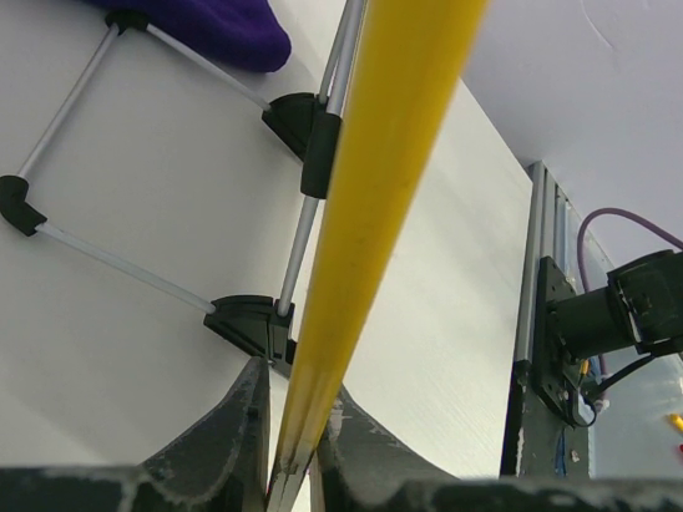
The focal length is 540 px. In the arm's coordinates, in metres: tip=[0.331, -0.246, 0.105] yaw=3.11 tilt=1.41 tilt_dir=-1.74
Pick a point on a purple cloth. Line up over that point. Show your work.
Purple cloth: at (229, 30)
Going straight down, the gripper lands at: (134, 436)
Offset right in the picture ≈ 0.019 m
Offset up in the picture ≈ 0.250 m
Picture right, in the arm's axes = (cos(yaw), sin(yaw)) = (cos(3.11), sin(3.11)) = (-1.000, 0.032)
Picture up, in the arm's axes = (-sin(yaw), cos(yaw)) = (-0.032, -1.000)
Move = offset right × picture right + offset up × picture up = 0.019 × (-1.000, 0.032) + 0.250 × (-0.032, -1.000) = (-0.027, -0.249) m
Target = tip + move = (0.331, -0.246) + (-0.027, -0.249) = (0.304, -0.495) m
Length of the move = √((-0.027)² + (-0.249)²) = 0.250 m
Lined up before the move (within 0.02 m)? 0.250 ≥ 0.02, so no
